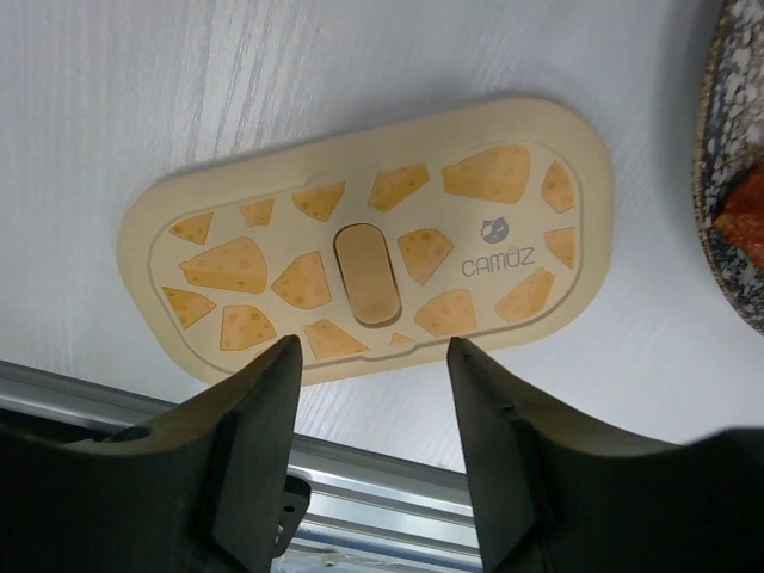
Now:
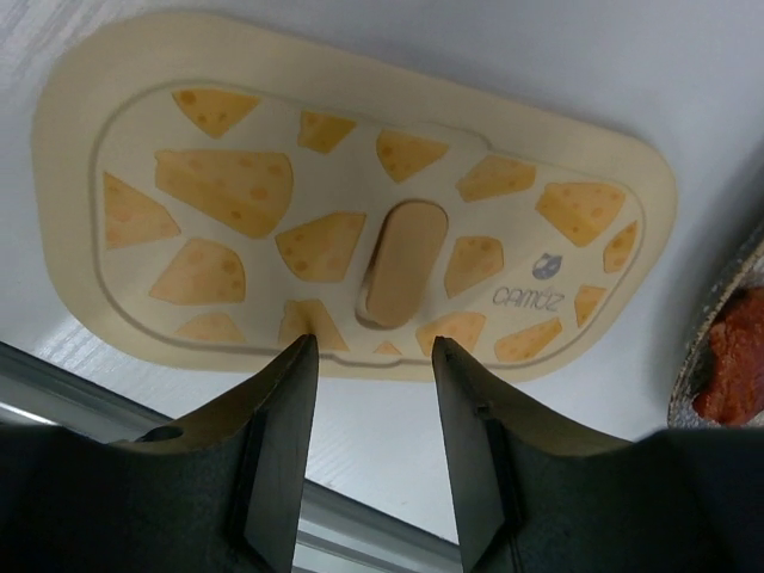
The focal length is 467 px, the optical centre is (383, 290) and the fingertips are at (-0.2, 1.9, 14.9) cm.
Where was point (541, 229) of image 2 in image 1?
[464, 205]
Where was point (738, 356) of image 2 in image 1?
[761, 241]
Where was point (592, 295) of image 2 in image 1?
[563, 237]
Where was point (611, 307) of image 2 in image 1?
[593, 239]
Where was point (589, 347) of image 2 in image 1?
[602, 281]
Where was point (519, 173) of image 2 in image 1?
[412, 174]
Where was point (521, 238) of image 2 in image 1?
[451, 218]
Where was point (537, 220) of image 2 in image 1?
[455, 199]
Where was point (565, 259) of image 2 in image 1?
[508, 218]
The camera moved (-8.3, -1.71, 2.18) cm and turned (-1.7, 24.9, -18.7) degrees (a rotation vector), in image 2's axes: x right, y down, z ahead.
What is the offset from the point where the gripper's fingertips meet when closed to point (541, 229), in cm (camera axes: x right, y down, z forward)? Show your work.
Match in image 1: (464, 205)
Lens distortion: small
Corrected for the turn = (464, 205) rotated by (1.7, -24.9, 18.7) degrees = (287, 187)
Disparity in x = 287 - 541 = -254 px
Pixels from centre = 287 - 383 = -96 px
Depth = (focal length × move right - pixels from centre × move ahead) / disparity = (467 × (-8.3) - (-96) × 2.18) / (-254) = (-3876.1 - (-209.28)) / (-254) = -3666.82 / (-254) = 14.4 cm
Right of the camera = (x - centre x) × depth / focal length = (541 - 383) × 14.4 / 467 = 4.9 cm
Down from the camera = (y - centre y) × depth / focal length = (229 - 290) × 14.4 / 467 = -1.9 cm
Offset = (right, down, depth) - fingertips = (4.9, -1.9, 14.4) - (-0.2, 1.9, 14.9) = (5.1, -3.8, -0.5) cm
Would the fingertips close on that exact spot? no
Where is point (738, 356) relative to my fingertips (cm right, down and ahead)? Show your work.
Match in image 1: (761, 241)
Lens distortion: small
Corrected for the turn = (761, 241) rotated by (1.7, -24.9, 18.7) degrees = (502, 308)
Disparity in x = 502 - 738 = -236 px
Pixels from centre = 502 - 383 = 119 px
Depth = (focal length × move right - pixels from centre × move ahead) / disparity = (467 × (-8.3) - 119 × 2.18) / (-236) = (-3876.1 - 259.42) / (-236) = -4135.52 / (-236) = 17.5 cm
Right of the camera ≈ 13.5 cm
Down from the camera ≈ 2.5 cm
Offset = (right, down, depth) - fingertips = (13.5, 2.5, 17.5) - (-0.2, 1.9, 14.9) = (13.7, 0.6, 2.6) cm
Would the fingertips close on that exact spot? no
